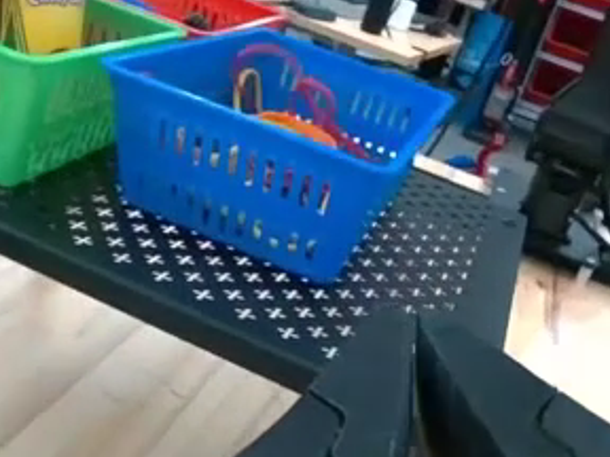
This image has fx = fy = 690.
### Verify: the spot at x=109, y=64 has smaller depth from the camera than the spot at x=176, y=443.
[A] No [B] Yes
B

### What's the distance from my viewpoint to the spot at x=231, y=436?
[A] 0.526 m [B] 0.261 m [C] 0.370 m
C

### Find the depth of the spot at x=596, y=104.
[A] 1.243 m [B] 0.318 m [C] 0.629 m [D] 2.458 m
C

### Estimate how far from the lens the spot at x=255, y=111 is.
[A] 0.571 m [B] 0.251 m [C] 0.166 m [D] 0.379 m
D

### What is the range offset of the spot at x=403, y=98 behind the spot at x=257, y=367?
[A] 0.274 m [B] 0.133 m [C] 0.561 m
B

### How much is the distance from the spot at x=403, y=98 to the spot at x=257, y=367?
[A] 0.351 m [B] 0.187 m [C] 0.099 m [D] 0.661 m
B

